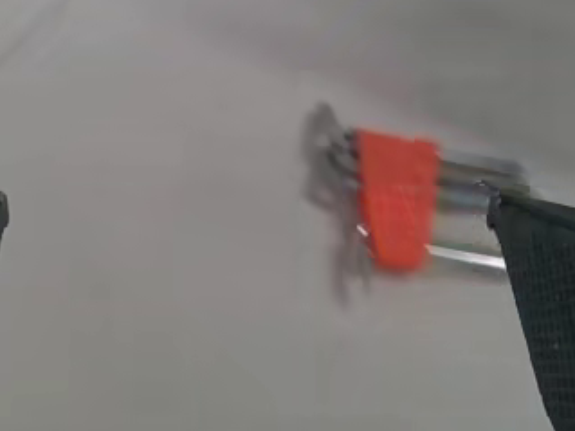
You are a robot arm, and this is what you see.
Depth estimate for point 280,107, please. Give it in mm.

Close to 255 millimeters.

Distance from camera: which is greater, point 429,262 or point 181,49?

Point 181,49 is further.

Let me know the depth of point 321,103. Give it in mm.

Depth: 259 millimeters.

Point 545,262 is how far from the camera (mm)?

93 millimeters.

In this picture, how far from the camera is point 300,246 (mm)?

Approximately 222 millimeters.

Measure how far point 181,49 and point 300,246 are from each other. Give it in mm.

I'd say 97 millimeters.

